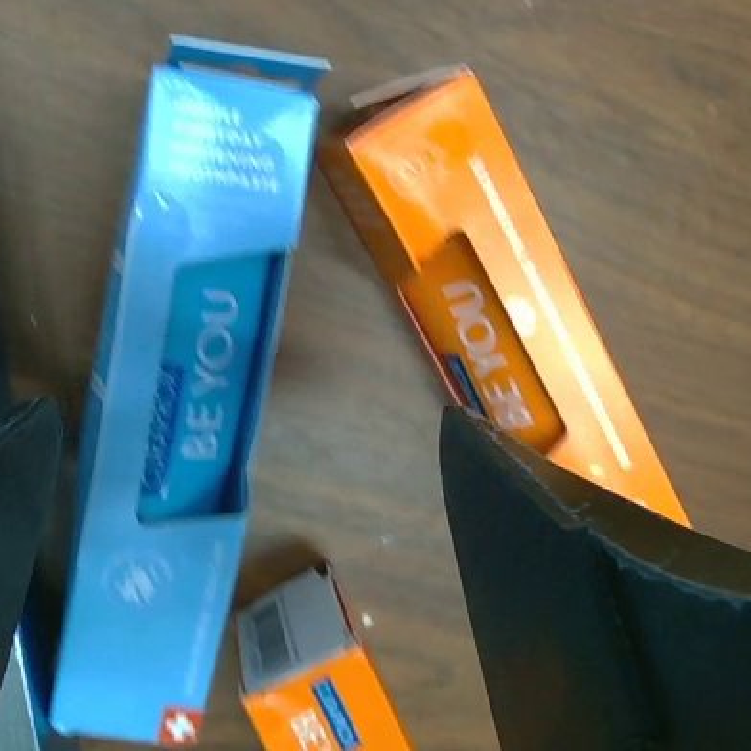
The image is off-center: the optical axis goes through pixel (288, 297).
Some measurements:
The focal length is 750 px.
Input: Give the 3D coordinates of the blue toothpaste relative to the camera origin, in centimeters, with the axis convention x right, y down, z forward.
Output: (-1.6, 0.2, 17.6)
